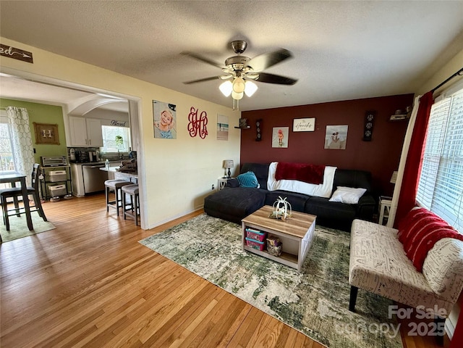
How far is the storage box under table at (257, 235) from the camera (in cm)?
233.9
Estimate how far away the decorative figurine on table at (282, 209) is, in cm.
243.8
